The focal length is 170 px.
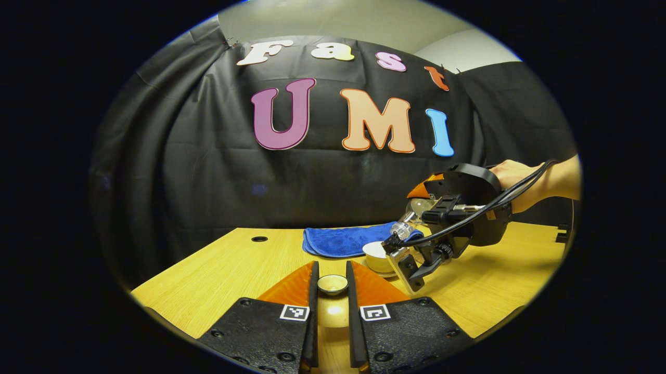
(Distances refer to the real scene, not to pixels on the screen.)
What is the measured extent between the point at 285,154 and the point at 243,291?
0.515m

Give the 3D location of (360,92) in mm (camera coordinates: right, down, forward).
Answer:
(120, -475, 587)

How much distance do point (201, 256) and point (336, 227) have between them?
499 millimetres

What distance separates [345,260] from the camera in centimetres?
33.4

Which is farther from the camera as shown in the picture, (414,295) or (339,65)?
(339,65)

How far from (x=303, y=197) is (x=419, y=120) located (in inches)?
26.12

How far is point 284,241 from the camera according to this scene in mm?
470

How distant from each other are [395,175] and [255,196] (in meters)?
0.560

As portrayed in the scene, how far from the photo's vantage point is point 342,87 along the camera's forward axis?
58.1 cm

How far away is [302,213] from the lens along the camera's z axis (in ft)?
2.037

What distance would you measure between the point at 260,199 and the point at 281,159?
0.619 ft

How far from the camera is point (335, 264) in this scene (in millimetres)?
317

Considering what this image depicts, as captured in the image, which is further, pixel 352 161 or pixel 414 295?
pixel 352 161

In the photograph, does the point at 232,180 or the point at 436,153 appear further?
the point at 436,153

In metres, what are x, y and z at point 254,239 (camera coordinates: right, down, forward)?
(-0.241, 0.173, 0.459)

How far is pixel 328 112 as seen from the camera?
22.73 inches

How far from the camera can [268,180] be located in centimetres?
58.9

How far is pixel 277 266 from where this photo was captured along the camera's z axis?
0.291 metres

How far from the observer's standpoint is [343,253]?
0.352m

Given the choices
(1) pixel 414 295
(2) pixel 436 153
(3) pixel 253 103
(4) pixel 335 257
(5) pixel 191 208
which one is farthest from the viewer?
(2) pixel 436 153

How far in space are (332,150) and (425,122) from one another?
498 millimetres

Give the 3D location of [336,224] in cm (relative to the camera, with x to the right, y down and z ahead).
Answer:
(1.7, 14.9, 64.5)

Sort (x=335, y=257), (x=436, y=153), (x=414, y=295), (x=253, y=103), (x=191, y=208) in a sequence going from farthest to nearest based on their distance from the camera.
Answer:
(x=436, y=153) → (x=253, y=103) → (x=191, y=208) → (x=335, y=257) → (x=414, y=295)
